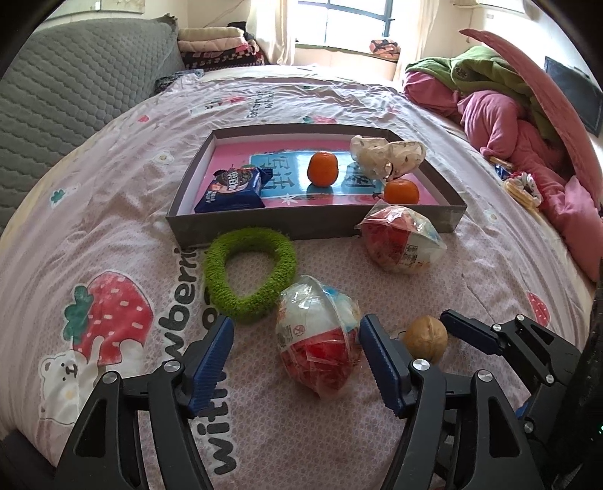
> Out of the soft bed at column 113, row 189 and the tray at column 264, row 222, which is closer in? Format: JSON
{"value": "tray"}
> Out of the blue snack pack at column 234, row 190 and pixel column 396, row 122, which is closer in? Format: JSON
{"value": "blue snack pack at column 234, row 190"}
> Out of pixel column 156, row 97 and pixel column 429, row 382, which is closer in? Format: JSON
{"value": "pixel column 429, row 382"}
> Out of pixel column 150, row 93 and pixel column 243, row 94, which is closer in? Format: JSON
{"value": "pixel column 243, row 94"}
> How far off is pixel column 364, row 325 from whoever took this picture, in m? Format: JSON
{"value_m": 0.108}
